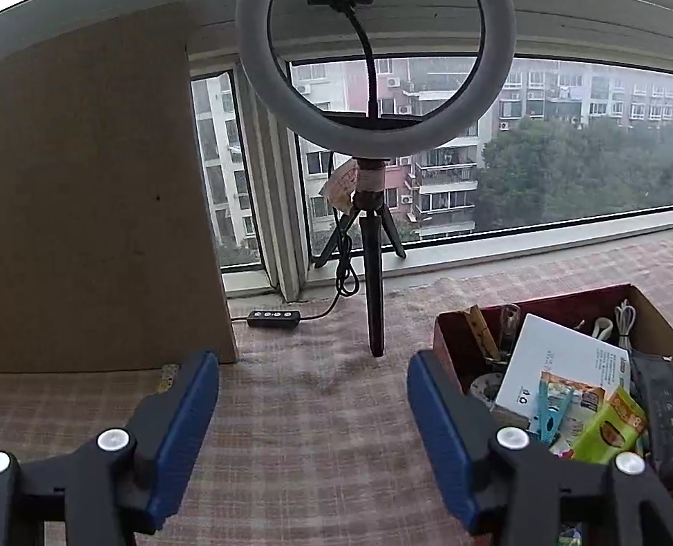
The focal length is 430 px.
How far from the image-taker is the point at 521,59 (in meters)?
0.505

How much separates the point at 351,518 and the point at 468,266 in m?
0.415

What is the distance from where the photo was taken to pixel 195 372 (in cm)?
10.4

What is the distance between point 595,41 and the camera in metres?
0.430

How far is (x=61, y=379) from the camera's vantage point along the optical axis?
0.462 m

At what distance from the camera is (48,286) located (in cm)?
42.7

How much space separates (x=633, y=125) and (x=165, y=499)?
2.654 feet

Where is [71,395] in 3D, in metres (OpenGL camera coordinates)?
(-0.327, -0.159, -0.441)

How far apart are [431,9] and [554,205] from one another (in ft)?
1.321

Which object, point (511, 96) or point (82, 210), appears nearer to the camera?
point (82, 210)

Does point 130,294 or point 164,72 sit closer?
point 164,72

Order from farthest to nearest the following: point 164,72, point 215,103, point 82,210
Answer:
point 215,103, point 82,210, point 164,72

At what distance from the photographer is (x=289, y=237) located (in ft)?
1.783

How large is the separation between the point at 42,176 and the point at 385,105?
1.393 ft

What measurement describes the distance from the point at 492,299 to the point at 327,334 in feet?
0.745

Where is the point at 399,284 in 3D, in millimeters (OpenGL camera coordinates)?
(89, -16, -597)

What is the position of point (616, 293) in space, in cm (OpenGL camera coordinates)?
(31.8, -2.7, -40.6)

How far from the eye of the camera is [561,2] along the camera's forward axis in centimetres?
39.5

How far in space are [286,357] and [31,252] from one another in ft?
1.100

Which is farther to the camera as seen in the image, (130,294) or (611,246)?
(611,246)

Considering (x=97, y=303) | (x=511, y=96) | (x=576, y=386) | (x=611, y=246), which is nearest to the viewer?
(x=576, y=386)

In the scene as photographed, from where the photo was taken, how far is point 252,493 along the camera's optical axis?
1.127ft

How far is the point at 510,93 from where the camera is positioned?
0.534m
